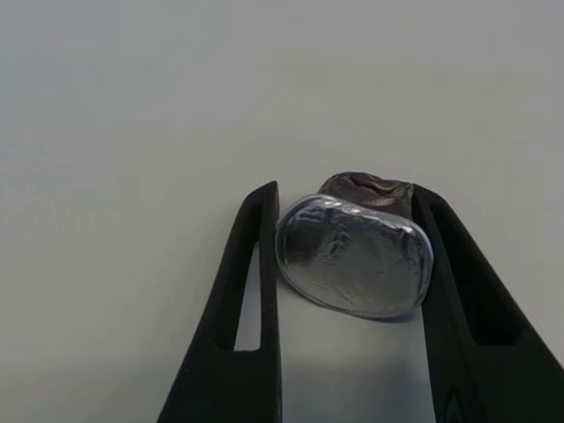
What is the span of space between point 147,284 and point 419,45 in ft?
0.37

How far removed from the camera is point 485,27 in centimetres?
15.9

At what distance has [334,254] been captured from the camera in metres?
0.10

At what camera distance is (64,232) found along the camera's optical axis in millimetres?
130

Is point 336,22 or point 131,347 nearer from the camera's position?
point 131,347

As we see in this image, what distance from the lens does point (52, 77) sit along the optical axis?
150 millimetres

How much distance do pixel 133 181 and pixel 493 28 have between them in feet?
0.42

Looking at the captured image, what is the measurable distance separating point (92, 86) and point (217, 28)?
4.4 centimetres

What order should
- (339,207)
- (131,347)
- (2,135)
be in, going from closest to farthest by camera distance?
(339,207) → (131,347) → (2,135)

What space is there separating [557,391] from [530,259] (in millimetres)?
68

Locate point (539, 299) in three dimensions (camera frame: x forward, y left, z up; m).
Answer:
(0.121, -0.069, -0.023)

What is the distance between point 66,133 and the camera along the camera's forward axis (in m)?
0.14

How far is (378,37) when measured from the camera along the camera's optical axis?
157mm

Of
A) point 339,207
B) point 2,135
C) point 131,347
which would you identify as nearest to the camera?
point 339,207

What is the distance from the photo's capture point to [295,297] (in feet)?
0.40

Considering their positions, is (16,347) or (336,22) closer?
(16,347)

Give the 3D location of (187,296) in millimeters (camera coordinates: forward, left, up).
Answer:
(122, 24, -22)

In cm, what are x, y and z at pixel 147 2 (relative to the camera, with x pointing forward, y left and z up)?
(16.3, 4.5, 7.0)

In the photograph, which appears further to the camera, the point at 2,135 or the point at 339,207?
the point at 2,135

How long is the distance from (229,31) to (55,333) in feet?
0.34

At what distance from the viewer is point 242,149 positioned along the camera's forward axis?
0.14 meters

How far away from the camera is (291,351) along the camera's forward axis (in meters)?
0.12

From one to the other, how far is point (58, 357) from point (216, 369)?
64 millimetres
